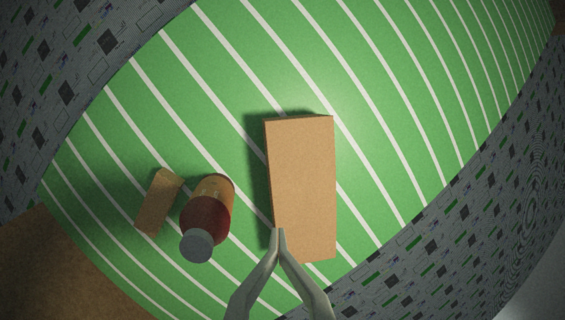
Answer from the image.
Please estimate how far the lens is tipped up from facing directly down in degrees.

15

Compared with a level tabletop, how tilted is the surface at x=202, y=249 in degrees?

0

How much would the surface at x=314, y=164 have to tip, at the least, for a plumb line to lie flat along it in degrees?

90

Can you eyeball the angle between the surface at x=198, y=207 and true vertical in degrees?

25

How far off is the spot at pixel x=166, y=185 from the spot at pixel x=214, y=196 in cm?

9.3

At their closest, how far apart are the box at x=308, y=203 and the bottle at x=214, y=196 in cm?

4.8

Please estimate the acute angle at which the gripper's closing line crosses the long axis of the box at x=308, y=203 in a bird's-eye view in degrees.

85

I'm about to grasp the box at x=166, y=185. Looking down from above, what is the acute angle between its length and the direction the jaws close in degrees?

56

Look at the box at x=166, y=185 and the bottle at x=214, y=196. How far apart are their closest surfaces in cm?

2.1

